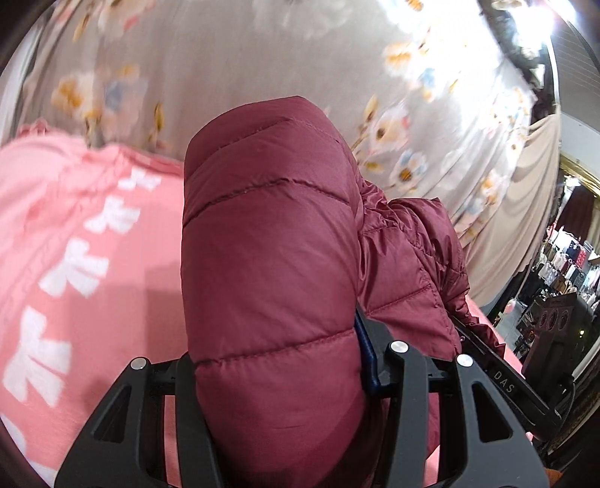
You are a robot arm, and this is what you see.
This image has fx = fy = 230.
For this image, determine the depth of the surface at <458, 198>. (Unit: cm) About 83.2 centimetres
50 centimetres — is the surface at <159, 321> closer than that to the camera? (Y/N) Y
I need to know: is the surface at <299, 77> over 61 centimetres from the camera? (Y/N) N
What is the distance between the camera and the surface at <421, 125>? (Unit: cm) About 61.8 centimetres
Relative to the camera, is the surface at <164, 113> nearer than the surface at <275, 297>? (Y/N) N
how far away is the surface at <234, 99> from the camera in this shot
(Unit: cm) About 42.1 centimetres
